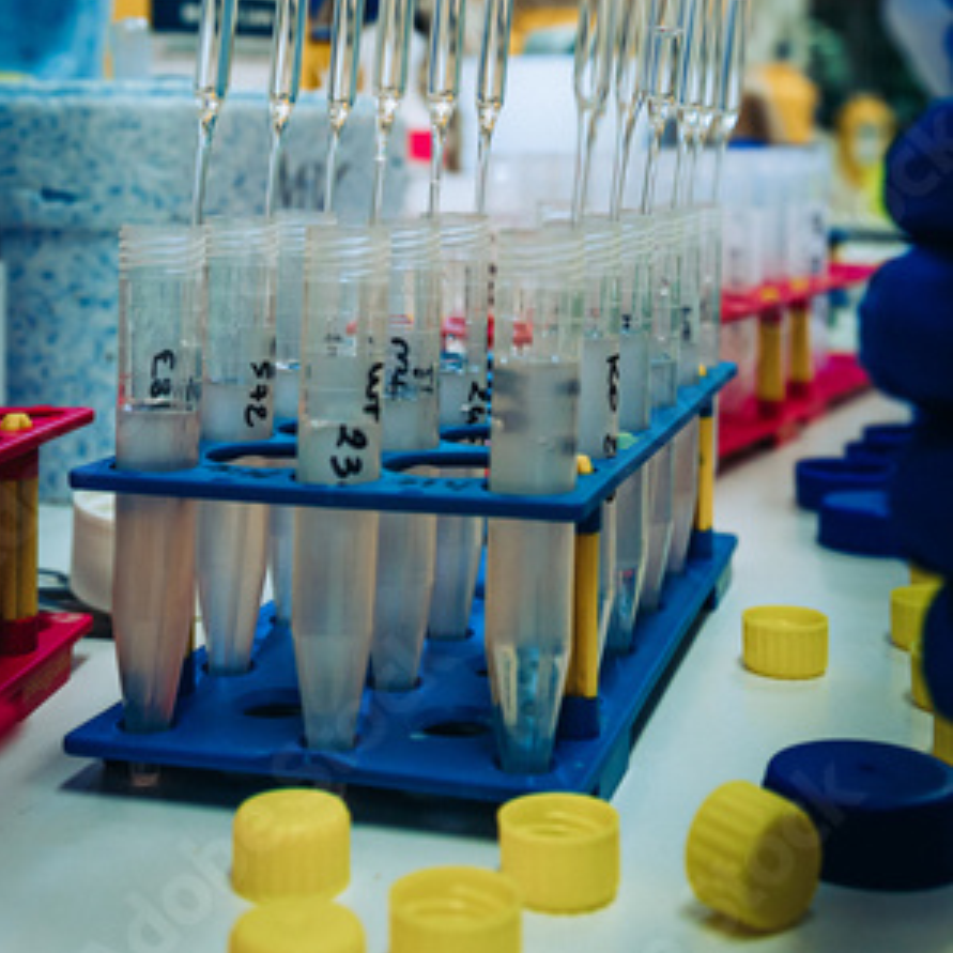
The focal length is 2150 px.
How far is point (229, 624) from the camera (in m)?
0.418
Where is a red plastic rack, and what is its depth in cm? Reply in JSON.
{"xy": [787, 364], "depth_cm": 72.5}
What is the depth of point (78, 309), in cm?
59.1
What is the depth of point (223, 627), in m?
0.418
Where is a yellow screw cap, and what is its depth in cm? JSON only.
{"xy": [752, 855], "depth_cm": 34.8}
